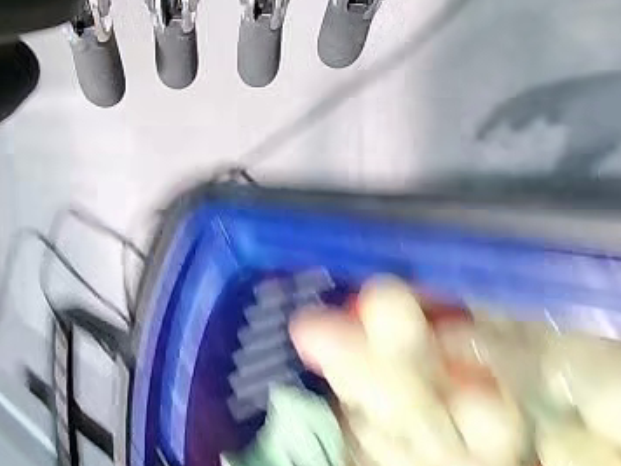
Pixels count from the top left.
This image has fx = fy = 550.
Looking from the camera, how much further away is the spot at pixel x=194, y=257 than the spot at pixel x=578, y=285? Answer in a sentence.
It's 78 millimeters deeper.
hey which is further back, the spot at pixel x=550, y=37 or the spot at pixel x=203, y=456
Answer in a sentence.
The spot at pixel x=550, y=37 is further.
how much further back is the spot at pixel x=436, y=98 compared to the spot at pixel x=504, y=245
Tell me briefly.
About 383 millimeters further away.
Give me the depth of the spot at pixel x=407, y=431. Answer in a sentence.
I'd estimate 235 millimeters.
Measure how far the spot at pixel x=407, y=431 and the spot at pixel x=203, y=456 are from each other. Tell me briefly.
Approximately 140 millimeters.
